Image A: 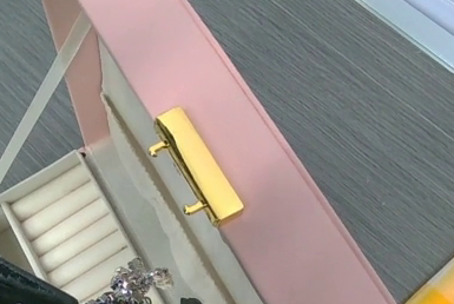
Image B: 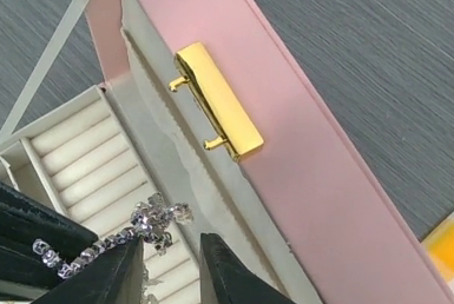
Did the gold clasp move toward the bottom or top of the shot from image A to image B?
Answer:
top
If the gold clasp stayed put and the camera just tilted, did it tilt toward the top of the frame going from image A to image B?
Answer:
no
